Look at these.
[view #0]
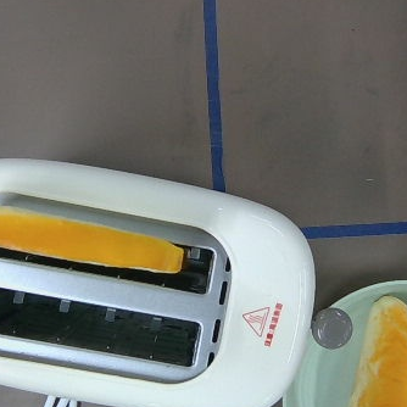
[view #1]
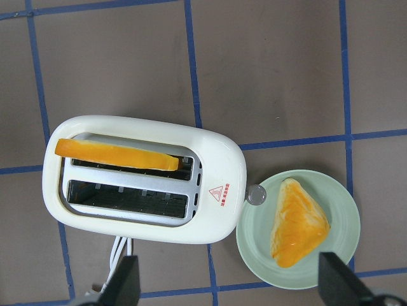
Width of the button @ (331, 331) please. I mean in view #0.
24mm.
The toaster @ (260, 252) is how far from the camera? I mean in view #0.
313mm.
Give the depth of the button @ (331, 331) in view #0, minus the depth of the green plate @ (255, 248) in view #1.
-158mm.
